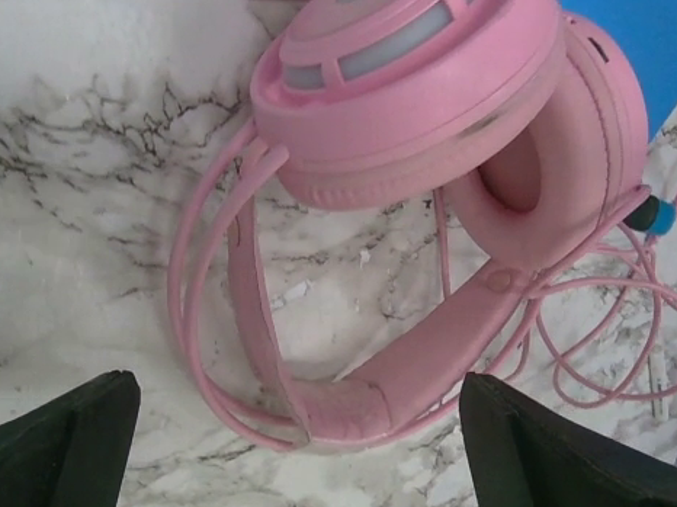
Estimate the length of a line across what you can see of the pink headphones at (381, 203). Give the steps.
Physical span ≈ 16.9 cm
Edge pixels: (189, 203), (641, 203)
Apparent span = 641 - 189 = 452 px
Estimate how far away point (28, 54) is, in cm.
17.5
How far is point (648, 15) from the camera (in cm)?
32.8
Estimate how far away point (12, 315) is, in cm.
19.9
